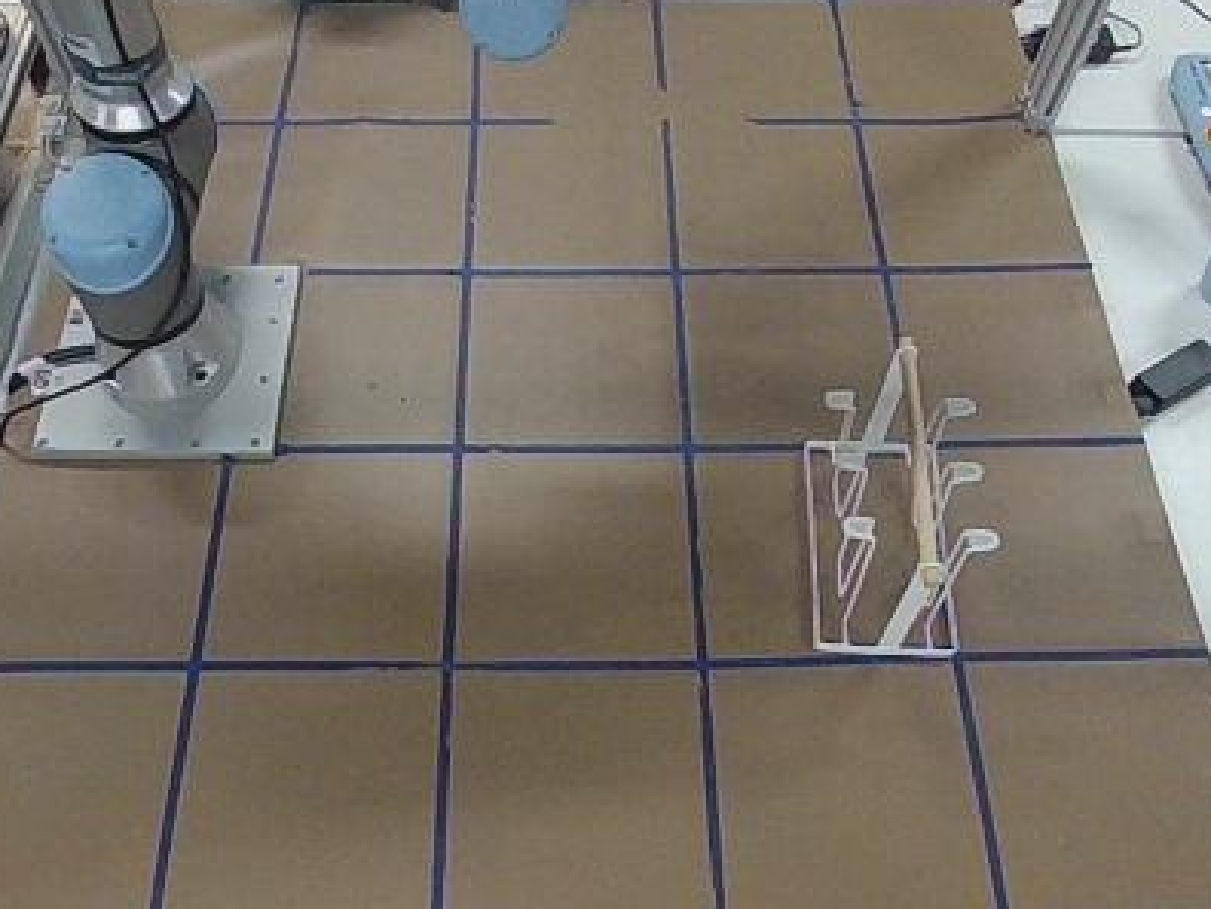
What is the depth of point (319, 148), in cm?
139.3
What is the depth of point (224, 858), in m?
0.976
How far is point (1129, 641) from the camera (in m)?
1.064
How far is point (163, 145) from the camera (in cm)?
107.2
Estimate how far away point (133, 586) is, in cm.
110.1
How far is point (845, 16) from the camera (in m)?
1.511
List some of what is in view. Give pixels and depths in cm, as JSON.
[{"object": "white dish rack", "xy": [891, 561], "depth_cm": 110.7}]
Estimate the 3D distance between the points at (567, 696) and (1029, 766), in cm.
41.8
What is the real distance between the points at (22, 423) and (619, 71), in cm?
84.3
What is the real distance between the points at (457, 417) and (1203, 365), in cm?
85.7
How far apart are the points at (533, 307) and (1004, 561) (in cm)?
56.7
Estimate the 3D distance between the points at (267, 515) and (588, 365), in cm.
37.5
